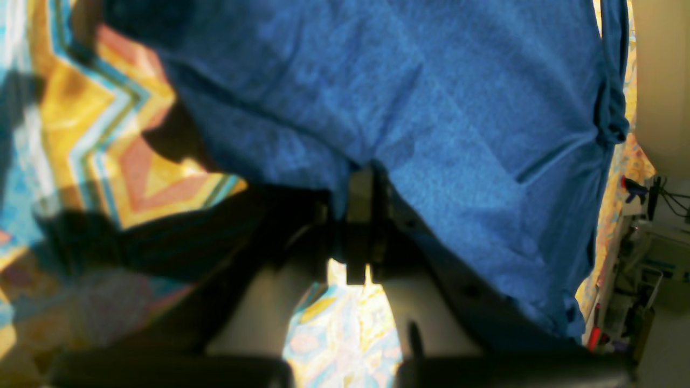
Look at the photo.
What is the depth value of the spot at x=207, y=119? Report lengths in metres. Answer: It's 0.081 m away.
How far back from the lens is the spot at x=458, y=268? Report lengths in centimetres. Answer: It's roughly 7.0 cm from the lens.
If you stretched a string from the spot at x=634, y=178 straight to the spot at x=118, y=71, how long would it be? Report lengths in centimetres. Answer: It comes to 107.0 cm.
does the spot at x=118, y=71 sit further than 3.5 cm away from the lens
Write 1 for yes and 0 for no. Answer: 1
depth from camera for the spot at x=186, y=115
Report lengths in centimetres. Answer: Looks like 8.0 cm.
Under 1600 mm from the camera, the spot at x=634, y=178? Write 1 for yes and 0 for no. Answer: 1
